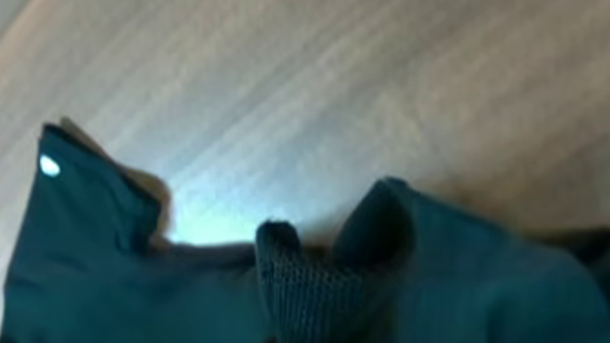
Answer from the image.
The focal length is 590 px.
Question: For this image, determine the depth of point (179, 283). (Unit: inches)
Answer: Approximately 18.4 in.

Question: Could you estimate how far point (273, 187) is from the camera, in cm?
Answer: Approximately 43.0 cm.

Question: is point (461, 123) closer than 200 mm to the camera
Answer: Nope.

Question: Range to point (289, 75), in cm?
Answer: Approximately 41.7 cm.

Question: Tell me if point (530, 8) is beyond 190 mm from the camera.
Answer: Yep.

